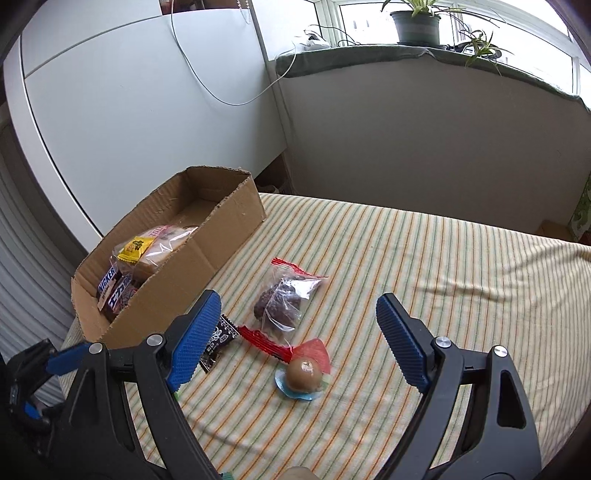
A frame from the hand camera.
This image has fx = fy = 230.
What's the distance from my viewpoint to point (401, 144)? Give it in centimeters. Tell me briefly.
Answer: About 55.2 cm.
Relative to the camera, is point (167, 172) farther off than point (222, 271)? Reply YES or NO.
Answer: YES.
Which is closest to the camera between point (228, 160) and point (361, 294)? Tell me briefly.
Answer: Point (361, 294), by the look of it.
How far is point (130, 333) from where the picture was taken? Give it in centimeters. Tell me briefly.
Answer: Looks like 14.8 cm.
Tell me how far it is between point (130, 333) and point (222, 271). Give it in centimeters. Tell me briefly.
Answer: Approximately 12.2 cm.
